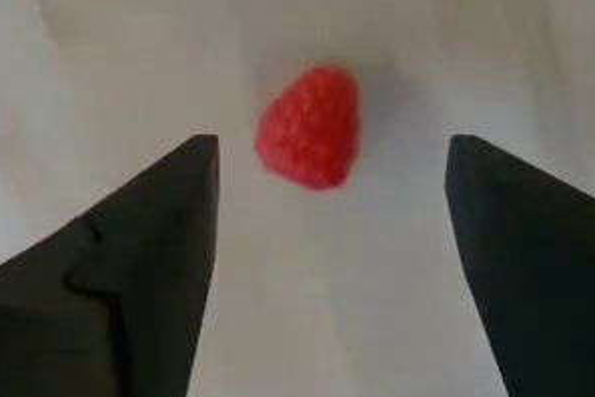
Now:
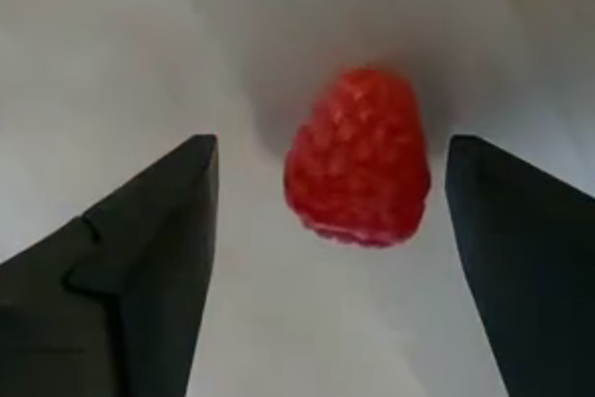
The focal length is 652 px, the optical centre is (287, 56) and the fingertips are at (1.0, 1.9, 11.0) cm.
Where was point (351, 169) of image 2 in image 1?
[304, 134]
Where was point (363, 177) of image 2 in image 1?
[311, 140]
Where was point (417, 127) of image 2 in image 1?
[355, 108]
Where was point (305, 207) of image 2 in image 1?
[268, 158]
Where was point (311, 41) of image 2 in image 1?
[300, 34]
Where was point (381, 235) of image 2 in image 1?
[325, 180]
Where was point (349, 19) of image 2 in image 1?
[328, 21]
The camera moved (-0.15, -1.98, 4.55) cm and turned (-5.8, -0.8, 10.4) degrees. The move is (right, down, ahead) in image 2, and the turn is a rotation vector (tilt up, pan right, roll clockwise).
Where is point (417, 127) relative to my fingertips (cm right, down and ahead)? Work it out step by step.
In image 1: (355, 108)
Lens distortion: small
Without the rotation = (355, 108) rotated by (5.8, 0.8, -10.4) degrees = (366, 28)
Shift in y = 28 − 127 = -99 px
Pixels from centre = 28 − 56 = -28 px
Depth = (focal length × move down − pixels from centre × move ahead) ÷ shift = (652 × (-1.98) − (-28) × 4.55) ÷ (-99) = (-1290.96 − (-127.4)) ÷ (-99) = -1163.56 ÷ (-99) = 11.8 cm
Right of the camera = (x − centre x) × depth ÷ focal length = (417 − 287) × 11.8 ÷ 652 = 2.4 cm
Down from the camera = (y − centre y) × depth ÷ focal length = (127 − 56) × 11.8 ÷ 652 = 1.3 cm
Offset = (right, down, depth) − fingertips = (2.4, 1.3, 11.8) − (1.0, 1.9, 11.0) = (1.4, -0.6, 0.8) cm
Is that point where the fingertips would close? maybe
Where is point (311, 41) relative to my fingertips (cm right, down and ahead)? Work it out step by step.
In image 1: (300, 34)
Lens distortion: small
Without the rotation = (300, 34) rotated by (5.8, 0.8, -10.4) degrees = (299, -35)
Shift in y = -35 − 41 = -76 px
Pixels from centre = -35 − 56 = -91 px
Depth = (focal length × move down − pixels from centre × move ahead) ÷ shift = (652 × (-1.98) − (-91) × 4.55) ÷ (-76) = (-1290.96 − (-414.05)) ÷ (-76) = -876.91 ÷ (-76) = 11.5 cm
Right of the camera = (x − centre x) × depth ÷ focal length = (311 − 287) × 11.5 ÷ 652 = 0.4 cm
Down from the camera = (y − centre y) × depth ÷ focal length = (41 − 56) × 11.5 ÷ 652 = -0.3 cm
Offset = (right, down, depth) − fingertips = (0.4, -0.3, 11.5) − (1.0, 1.9, 11.0) = (-0.6, -2.2, 0.5) cm
Is that point where the fingertips would close? no
